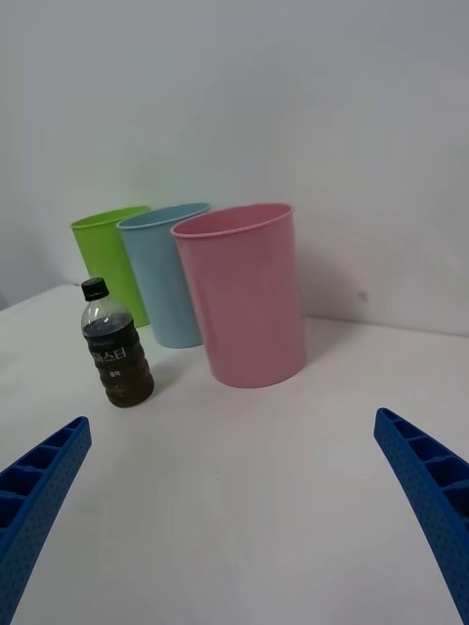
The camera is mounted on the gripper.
**Question:** Range to the bottle located at (116, 347) in inches? Round it.
**Answer:** 20 in

**Question:** 1 in of clearance, enough for the bottle located at (116, 347)? True or false?
**Answer:** False

**Question:** Give the true size of the bottle located at (116, 347) along its longest axis. (in inches) Round it.
**Answer:** 7 in

**Question:** How far do you reckon the pink bin located at (245, 294) is from the bottle located at (116, 347) in inches? Round it.
**Answer:** 7 in

